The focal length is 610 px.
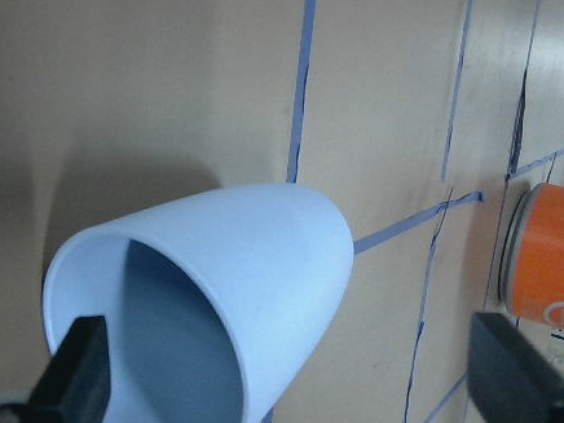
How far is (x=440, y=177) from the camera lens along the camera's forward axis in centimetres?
50.2

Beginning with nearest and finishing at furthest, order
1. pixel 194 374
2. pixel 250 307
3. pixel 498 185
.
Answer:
pixel 250 307 → pixel 194 374 → pixel 498 185

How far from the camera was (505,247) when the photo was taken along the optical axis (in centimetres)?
76.5

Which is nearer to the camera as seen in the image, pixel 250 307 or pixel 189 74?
pixel 250 307

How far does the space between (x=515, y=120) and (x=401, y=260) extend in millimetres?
305

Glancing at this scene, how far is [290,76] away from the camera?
0.926 feet

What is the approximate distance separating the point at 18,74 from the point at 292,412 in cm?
26.5

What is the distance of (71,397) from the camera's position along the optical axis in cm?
11.4

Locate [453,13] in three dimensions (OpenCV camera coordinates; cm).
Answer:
(12.6, -14.6, 44.6)

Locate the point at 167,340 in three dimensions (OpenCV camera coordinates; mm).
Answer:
(-42, 47, 221)

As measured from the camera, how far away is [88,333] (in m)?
0.131

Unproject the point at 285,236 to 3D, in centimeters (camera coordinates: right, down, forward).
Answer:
(0.1, 0.8, 19.7)

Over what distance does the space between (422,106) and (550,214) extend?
1.303ft

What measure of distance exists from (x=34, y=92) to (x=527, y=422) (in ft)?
0.489

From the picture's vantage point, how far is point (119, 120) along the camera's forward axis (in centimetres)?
20.1

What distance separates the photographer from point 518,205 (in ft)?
2.567

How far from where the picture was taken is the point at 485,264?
70.8 centimetres

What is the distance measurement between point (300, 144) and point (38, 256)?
15.3 cm

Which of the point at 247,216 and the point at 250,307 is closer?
the point at 250,307

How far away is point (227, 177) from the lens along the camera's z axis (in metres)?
0.259

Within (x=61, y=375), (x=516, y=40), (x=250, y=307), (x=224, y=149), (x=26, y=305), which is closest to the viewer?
(x=61, y=375)

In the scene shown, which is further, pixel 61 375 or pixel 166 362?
pixel 166 362

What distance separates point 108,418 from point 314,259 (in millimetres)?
83
